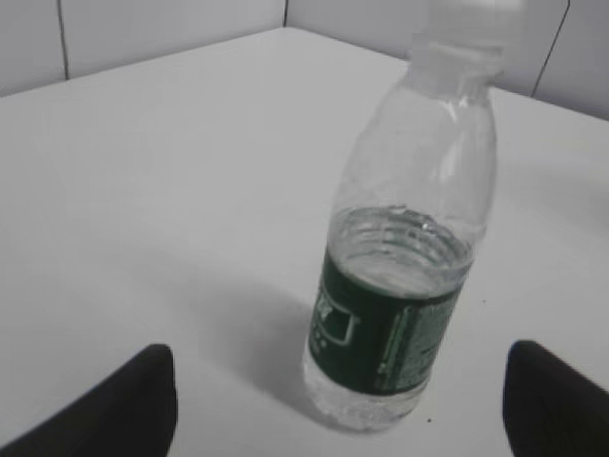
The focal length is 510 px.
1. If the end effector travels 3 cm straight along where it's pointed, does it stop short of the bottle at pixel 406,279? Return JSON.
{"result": true}
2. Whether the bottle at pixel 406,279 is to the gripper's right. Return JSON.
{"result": true}
